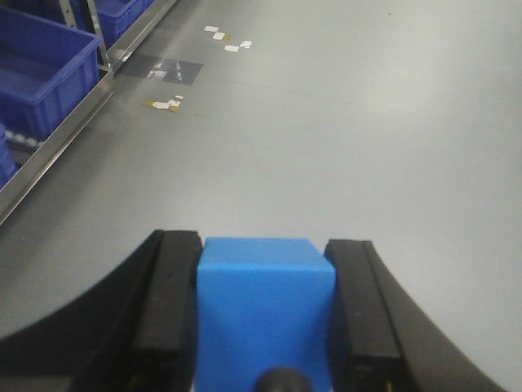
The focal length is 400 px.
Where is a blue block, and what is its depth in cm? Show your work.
Location: (265, 310)
Edges: (264, 371), (267, 238)
Apparent span = sqrt((267 - 264)^2 + (371 - 238)^2) = 133 px
Real span ≈ 3.7 cm
Depth = focal length * real span / apparent span = 400 * 3.7 / 133 = 11.1 cm
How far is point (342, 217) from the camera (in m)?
1.27
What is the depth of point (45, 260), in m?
1.14
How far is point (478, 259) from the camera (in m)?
1.18
